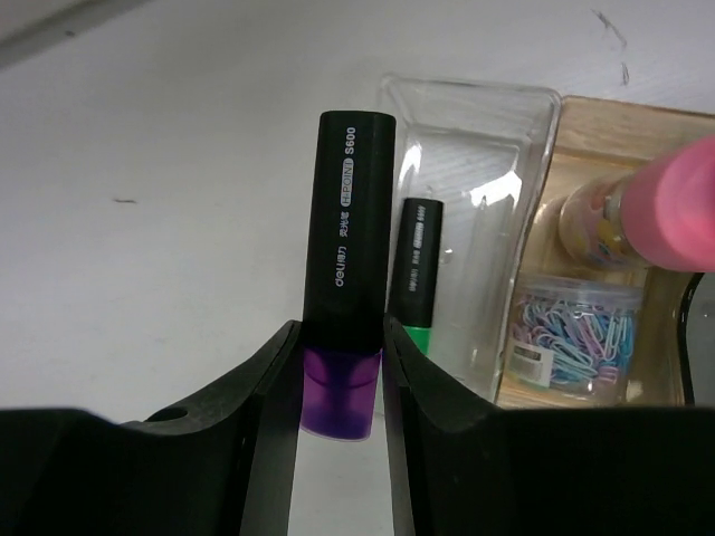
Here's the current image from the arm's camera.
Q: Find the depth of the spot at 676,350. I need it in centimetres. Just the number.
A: 21.4
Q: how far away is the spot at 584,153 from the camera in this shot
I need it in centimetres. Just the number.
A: 21.9
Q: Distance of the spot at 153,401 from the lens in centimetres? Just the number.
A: 30.4
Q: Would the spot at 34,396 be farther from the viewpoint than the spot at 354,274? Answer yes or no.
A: yes
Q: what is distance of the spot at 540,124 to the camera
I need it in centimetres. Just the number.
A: 24.3
